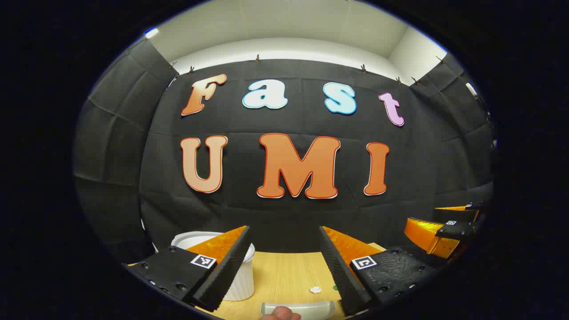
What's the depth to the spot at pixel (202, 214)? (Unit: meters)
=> 0.475
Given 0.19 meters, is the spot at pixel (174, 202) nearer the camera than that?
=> no
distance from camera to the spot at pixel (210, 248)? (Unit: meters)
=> 0.076
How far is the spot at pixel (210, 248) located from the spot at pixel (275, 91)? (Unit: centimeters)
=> 61.9
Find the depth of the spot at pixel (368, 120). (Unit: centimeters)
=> 53.2
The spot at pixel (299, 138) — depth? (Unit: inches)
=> 20.1
